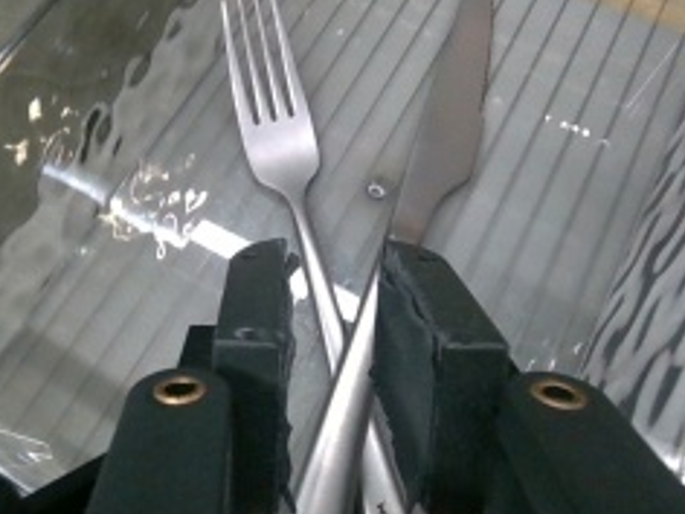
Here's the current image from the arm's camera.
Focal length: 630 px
Tell me the distance from the camera to the fork at pixel <271, 100>. No need to be exact.
about 8 inches

What's the range from the camera to the knife at pixel <445, 126>? No need to be exact.
about 8 inches

I'm wondering how far the knife at pixel <445, 126> is from the fork at pixel <271, 100>. No need to be exact.
about 2 inches

Are the camera and pixel <291, 196> more than 3 inches apart?
yes

is pixel <207, 94> further away than 7 inches from cam
yes

how far away is pixel <393, 149> from the camera in this shot
No need to be exact.
about 8 inches

Pixel <550, 164>: more than 6 inches from the lens or not?
yes

